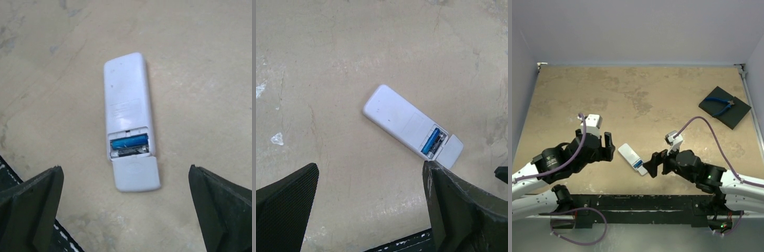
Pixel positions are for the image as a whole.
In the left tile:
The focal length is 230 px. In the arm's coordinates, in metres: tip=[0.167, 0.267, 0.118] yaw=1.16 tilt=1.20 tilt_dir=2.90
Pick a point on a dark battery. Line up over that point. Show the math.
Dark battery: at (132, 152)
Going straight down, the gripper lands at: (166, 186)
Offset right in the picture ≈ -0.031 m
Offset up in the picture ≈ 0.037 m
Picture right, in the arm's axes = (cos(yaw), sin(yaw)) = (cos(1.16), sin(1.16)) = (0.399, 0.917)
Picture up, in the arm's axes = (-sin(yaw), cos(yaw)) = (-0.917, 0.399)
Move = offset right × picture right + offset up × picture up = -0.031 × (0.399, 0.917) + 0.037 × (-0.917, 0.399) = (-0.046, -0.014) m
Target = tip + move = (0.167, 0.267) + (-0.046, -0.014) = (0.121, 0.253) m
Length of the move = √((-0.046)² + (-0.014)²) = 0.048 m
Lined up before the move (within 0.02 m)? 0.048 ≥ 0.02, so no
